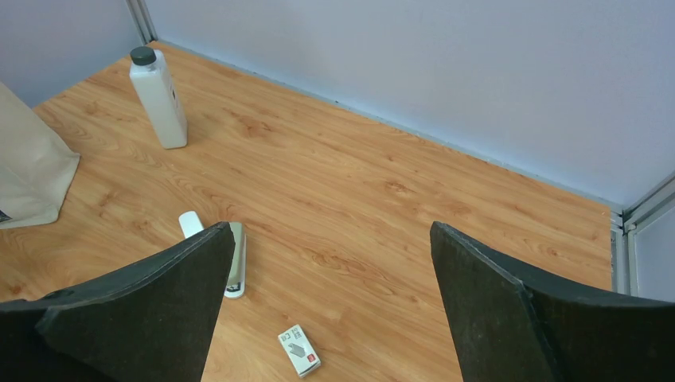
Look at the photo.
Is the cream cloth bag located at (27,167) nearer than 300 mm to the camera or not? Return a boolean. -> False
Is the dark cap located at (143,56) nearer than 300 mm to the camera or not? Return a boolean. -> False
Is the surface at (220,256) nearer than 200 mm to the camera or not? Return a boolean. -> True
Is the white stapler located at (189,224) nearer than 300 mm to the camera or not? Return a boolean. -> False
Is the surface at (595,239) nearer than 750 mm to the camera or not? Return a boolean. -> True
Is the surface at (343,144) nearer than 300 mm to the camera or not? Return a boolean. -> False
